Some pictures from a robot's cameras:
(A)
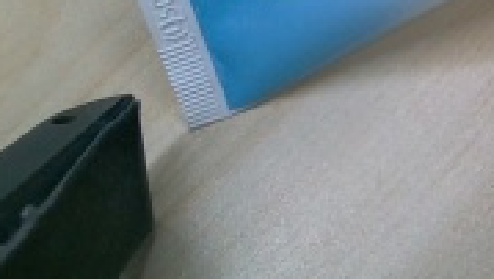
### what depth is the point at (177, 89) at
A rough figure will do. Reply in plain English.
4 inches or so.

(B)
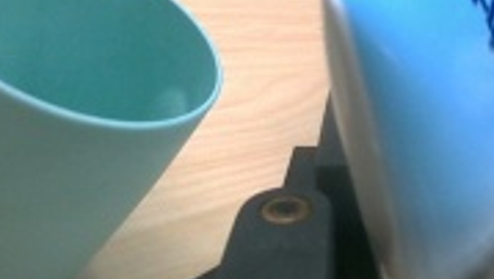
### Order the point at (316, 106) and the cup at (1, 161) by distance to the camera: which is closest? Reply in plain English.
The cup at (1, 161) is in front.

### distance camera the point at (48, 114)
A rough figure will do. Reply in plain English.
The depth is 6 inches.

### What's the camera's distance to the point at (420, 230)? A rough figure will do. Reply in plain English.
That's 3 inches.

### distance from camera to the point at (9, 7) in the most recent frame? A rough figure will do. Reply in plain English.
It's 9 inches away.

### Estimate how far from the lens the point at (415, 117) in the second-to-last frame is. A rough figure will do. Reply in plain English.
Somewhere near 4 inches.

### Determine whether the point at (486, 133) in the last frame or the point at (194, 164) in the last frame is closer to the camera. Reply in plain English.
The closer one is the point at (486, 133) in the last frame.

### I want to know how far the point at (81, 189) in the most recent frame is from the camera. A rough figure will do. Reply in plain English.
The camera is 7 inches from the point at (81, 189) in the most recent frame.

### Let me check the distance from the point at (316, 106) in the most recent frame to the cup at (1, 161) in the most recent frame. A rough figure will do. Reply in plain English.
Straight line: 12 inches.

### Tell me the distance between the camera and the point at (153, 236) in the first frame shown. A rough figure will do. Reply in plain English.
4 inches from the camera.

